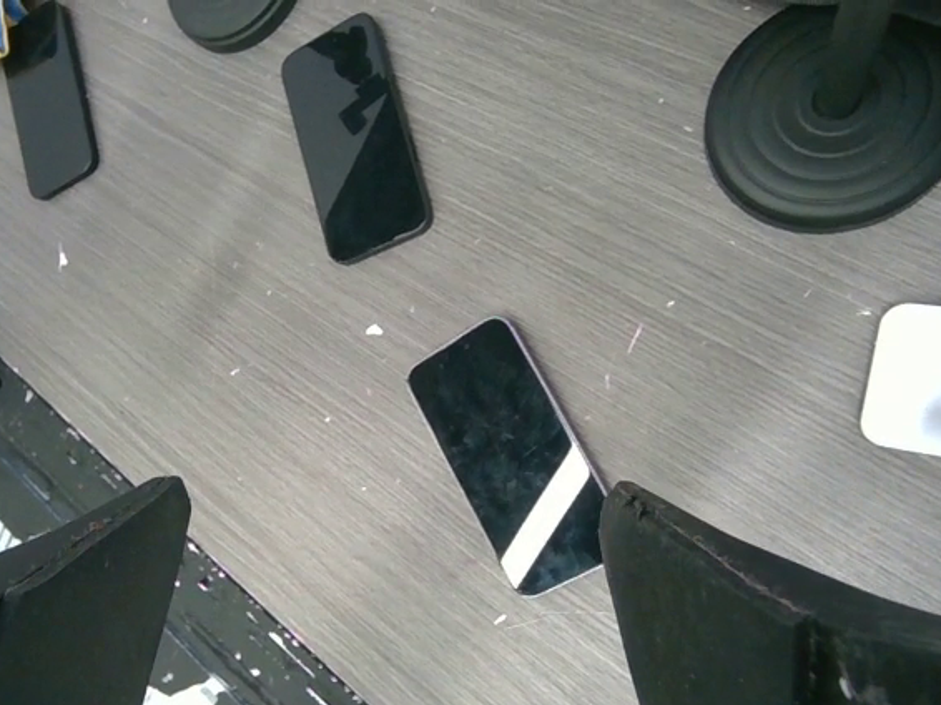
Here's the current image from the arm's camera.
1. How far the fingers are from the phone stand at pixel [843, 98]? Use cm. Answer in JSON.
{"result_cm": 29.6}
